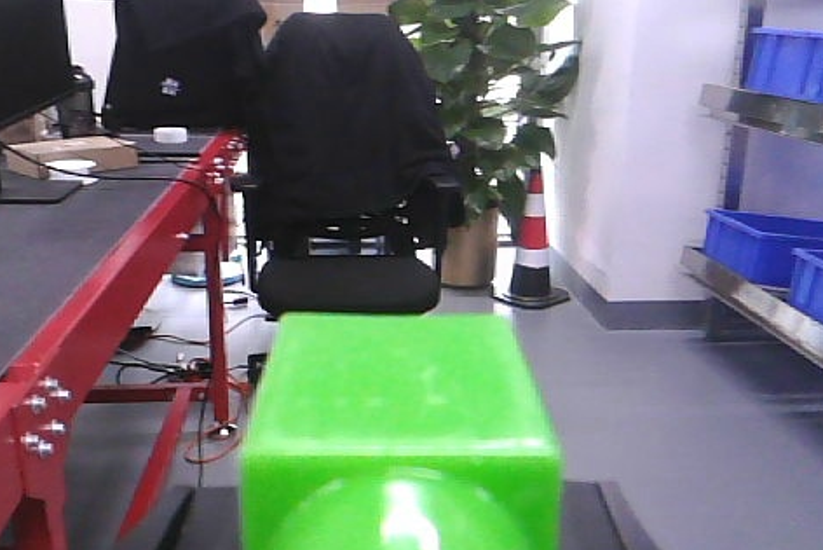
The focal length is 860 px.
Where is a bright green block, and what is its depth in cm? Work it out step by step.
Location: (400, 421)
Edge pixels: (241, 533), (557, 533)
Size in the image = 557 − 241 = 316 px
Actual size ≈ 3.3 cm
Distance from the camera = focal length × actual size ÷ size in the image = 860 × 3.3 ÷ 316 = 9.0 cm
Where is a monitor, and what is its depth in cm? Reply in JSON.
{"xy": [7, 56], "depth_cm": 163.8}
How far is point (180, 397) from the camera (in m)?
2.441
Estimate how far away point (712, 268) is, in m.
2.853
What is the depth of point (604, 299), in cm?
327.1
